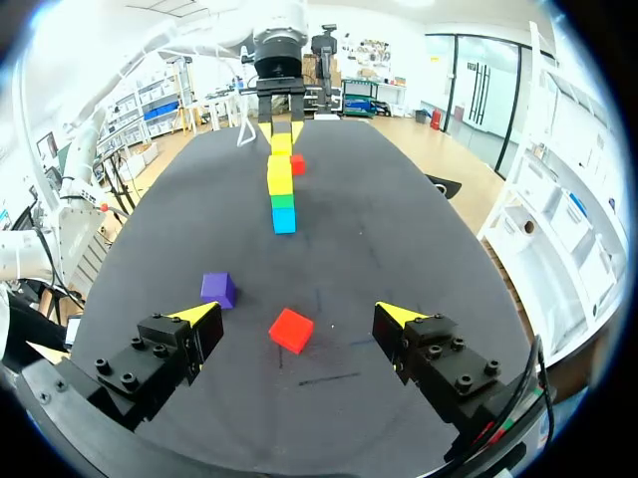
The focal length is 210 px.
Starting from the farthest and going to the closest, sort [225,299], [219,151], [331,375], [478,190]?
[478,190] → [219,151] → [225,299] → [331,375]

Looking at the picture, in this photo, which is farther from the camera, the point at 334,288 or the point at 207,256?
the point at 207,256

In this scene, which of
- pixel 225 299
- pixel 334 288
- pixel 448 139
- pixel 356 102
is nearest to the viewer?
pixel 225 299

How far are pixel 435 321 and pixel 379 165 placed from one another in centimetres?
44.2

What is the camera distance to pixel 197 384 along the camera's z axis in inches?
5.89

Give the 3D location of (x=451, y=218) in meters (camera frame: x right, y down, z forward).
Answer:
(0.265, -0.024, 0.318)

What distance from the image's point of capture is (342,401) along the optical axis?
14.5 cm

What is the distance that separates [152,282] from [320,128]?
2.098 feet

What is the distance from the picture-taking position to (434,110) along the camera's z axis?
338.1 centimetres

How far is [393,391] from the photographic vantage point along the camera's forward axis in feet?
0.477

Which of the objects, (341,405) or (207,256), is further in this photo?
(207,256)

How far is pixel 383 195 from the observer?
0.364 metres

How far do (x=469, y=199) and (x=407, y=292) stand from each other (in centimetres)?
217.0

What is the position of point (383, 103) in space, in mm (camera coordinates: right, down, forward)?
(1642, -2731, 3635)

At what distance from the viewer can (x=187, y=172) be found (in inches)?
18.06

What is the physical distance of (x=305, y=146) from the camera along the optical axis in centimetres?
52.9

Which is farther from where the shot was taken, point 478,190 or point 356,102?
point 356,102

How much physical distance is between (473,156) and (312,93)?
2937 mm

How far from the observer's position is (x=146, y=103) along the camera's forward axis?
3.034m

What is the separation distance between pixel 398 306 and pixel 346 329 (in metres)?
0.067

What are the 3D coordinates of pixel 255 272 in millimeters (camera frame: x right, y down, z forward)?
(-62, 50, 254)

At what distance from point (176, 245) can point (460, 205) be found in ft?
7.039

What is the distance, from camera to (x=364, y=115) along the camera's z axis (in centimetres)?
354.1
